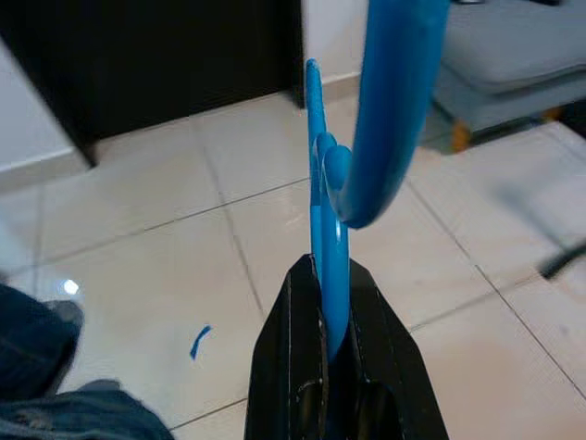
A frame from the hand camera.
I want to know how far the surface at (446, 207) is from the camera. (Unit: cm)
Approx. 104.4cm.
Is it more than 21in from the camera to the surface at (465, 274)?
Yes.
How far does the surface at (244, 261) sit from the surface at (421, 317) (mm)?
Approx. 450mm.
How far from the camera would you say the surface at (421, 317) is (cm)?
Approx. 87.2cm.
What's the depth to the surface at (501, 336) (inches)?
Approx. 32.7in.
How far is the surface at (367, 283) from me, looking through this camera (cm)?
Approx. 8.4cm.
